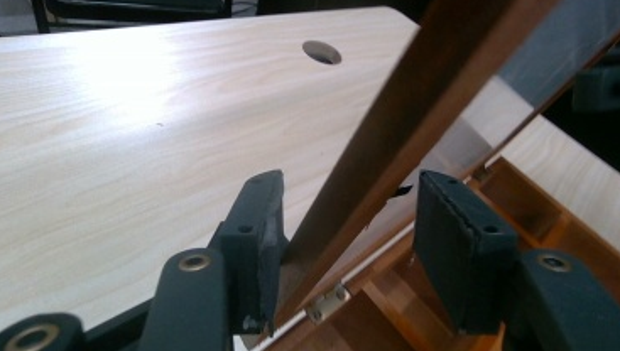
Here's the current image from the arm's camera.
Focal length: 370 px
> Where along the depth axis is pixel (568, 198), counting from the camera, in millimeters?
approximately 390 millimeters
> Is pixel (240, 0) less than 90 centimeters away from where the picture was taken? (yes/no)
no
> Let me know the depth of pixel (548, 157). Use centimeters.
approximately 43.5 centimeters
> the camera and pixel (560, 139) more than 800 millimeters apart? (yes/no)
no
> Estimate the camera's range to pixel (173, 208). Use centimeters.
approximately 23.6 centimeters
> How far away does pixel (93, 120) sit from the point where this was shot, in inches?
approximately 10.3 inches
